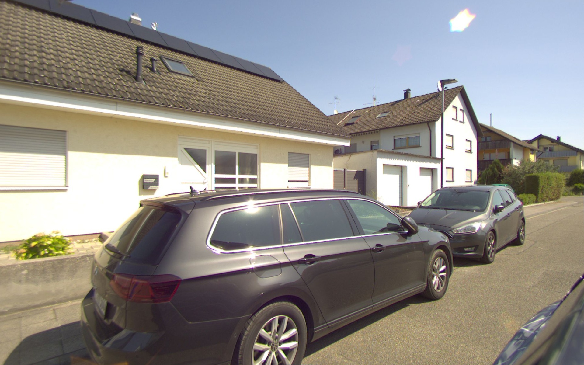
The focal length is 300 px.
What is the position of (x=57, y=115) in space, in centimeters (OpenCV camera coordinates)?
(-504, -134, 661)

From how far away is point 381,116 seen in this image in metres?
30.3

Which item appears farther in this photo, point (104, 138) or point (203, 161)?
point (203, 161)

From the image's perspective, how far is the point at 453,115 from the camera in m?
27.0

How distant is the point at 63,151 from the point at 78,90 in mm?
1425

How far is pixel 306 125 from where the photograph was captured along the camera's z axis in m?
11.1

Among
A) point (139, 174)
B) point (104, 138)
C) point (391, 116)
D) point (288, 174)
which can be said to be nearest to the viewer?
point (104, 138)

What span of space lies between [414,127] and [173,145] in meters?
23.0

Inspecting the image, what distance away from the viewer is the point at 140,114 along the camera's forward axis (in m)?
7.20

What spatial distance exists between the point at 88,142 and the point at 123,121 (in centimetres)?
93

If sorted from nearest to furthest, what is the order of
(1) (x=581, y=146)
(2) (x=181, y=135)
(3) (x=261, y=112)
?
(2) (x=181, y=135) < (3) (x=261, y=112) < (1) (x=581, y=146)

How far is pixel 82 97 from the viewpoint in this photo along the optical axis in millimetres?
6414

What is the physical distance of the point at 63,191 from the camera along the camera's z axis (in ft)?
21.8

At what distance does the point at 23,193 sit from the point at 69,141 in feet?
4.43

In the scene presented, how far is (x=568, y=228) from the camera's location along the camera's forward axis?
10038 mm

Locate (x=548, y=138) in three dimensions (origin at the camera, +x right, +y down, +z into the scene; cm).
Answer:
(5134, -769, 5947)

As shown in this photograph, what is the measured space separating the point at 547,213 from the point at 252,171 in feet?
50.6

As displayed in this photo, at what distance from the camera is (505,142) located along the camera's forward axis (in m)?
43.6

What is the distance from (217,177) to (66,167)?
3.79 m

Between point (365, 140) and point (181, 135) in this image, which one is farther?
point (365, 140)

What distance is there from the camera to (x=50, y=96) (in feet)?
19.9

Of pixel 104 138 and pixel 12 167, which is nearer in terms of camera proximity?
pixel 12 167

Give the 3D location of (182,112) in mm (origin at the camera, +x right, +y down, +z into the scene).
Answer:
(-2767, -1670, 7869)
